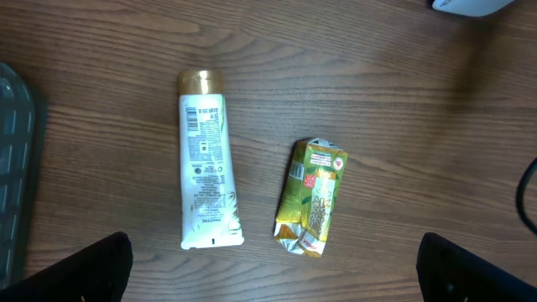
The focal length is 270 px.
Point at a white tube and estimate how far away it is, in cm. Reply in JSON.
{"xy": [211, 222], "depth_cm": 32.4}
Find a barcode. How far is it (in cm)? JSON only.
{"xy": [190, 110], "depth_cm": 29.1}
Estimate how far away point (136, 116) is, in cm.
32.0
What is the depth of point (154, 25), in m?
0.314
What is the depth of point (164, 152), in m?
0.329
